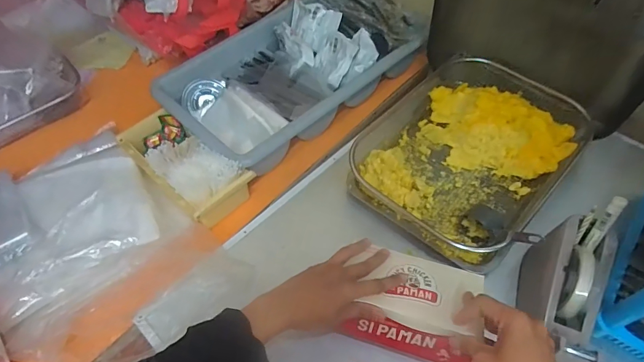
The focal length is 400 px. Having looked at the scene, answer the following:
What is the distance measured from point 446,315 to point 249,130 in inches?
17.76

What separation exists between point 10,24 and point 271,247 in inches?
32.68

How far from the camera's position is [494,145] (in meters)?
0.694

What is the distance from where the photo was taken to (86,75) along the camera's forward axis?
835mm

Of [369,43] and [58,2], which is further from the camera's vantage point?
[58,2]

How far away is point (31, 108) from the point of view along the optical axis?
0.749 m

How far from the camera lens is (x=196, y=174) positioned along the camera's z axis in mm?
600

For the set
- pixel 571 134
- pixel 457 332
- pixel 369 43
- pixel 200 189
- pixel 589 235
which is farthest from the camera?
pixel 369 43

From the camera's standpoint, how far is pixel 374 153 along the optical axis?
64.8 cm

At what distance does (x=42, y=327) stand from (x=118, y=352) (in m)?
0.102

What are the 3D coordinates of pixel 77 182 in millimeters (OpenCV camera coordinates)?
(-396, 4, 640)

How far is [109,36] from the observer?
0.951 meters

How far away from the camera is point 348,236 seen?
2.016 feet

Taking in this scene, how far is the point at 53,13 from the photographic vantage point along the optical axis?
0.919 meters

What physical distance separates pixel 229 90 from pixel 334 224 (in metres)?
0.314

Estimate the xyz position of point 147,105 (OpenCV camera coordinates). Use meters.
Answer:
(-0.388, -0.164, 0.895)

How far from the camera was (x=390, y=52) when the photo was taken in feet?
2.496

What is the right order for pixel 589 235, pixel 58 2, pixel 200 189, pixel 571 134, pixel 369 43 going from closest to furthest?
pixel 589 235, pixel 200 189, pixel 571 134, pixel 369 43, pixel 58 2

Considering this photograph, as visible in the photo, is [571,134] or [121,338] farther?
[571,134]

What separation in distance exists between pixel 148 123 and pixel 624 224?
75.6cm

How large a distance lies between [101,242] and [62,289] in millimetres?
90

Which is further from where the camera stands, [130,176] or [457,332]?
[130,176]

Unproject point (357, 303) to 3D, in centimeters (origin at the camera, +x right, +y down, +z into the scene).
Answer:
(4.1, 14.1, 45.0)
